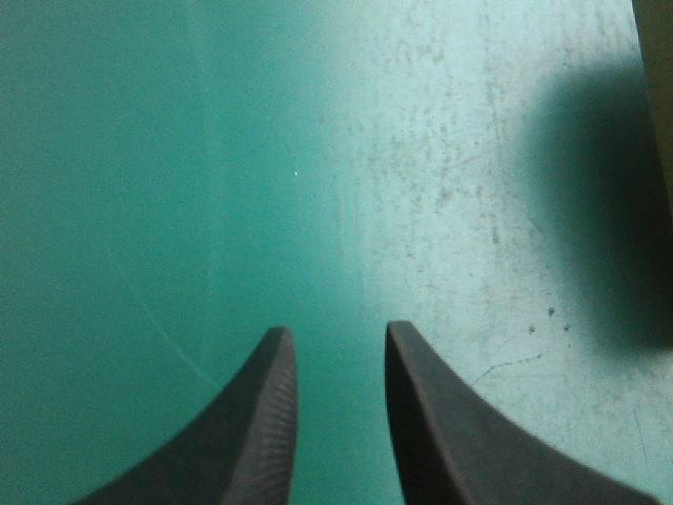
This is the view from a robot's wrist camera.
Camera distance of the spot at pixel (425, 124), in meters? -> About 0.282 meters
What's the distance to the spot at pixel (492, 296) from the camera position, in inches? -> About 10.4 inches
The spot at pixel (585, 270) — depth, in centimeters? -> About 26.4 centimeters
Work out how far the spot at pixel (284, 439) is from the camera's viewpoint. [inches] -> About 3.9 inches
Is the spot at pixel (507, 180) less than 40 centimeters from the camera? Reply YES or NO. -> YES
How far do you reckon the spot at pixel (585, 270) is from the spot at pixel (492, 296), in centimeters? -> About 4.8 centimeters
